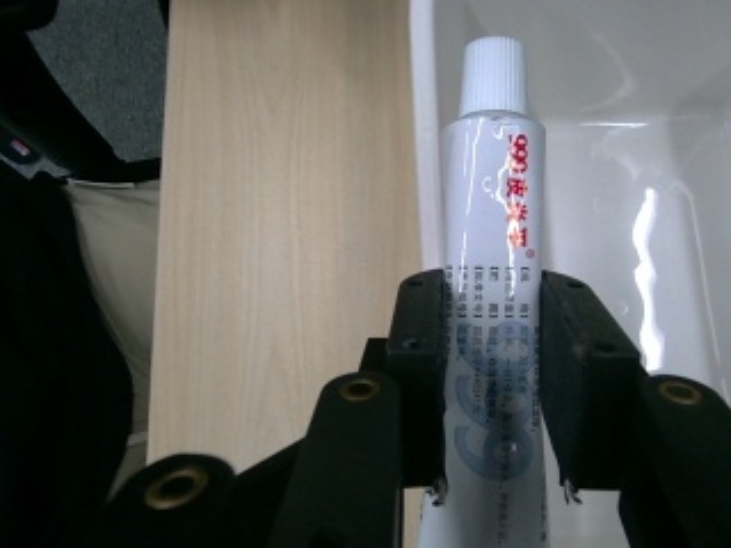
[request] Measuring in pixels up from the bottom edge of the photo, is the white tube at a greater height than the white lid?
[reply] no
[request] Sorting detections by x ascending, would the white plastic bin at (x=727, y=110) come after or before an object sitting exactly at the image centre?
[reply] after
